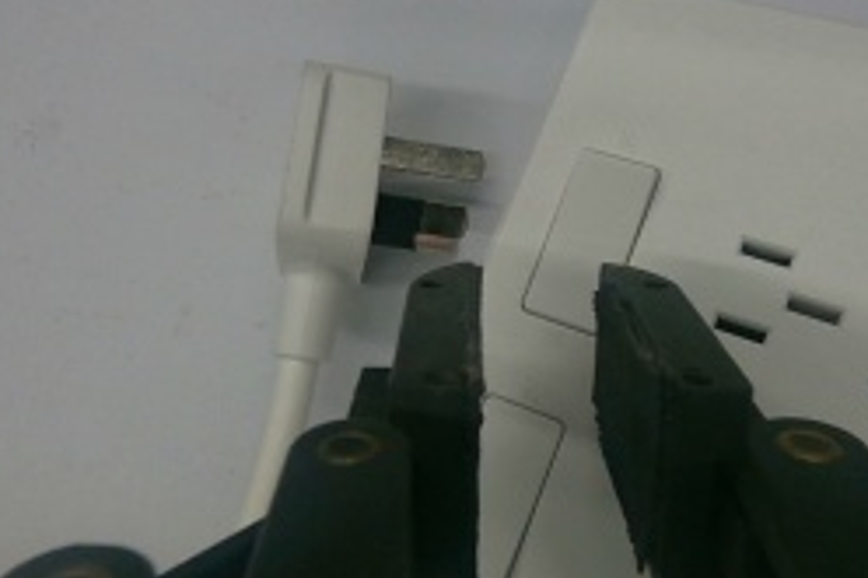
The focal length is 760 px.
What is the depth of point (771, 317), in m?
0.113
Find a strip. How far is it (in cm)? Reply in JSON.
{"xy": [852, 180], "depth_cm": 11.5}
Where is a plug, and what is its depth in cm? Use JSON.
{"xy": [334, 187], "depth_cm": 12.7}
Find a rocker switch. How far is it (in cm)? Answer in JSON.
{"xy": [589, 232], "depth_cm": 12.2}
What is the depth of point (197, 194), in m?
0.171
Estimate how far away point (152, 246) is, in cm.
17.1
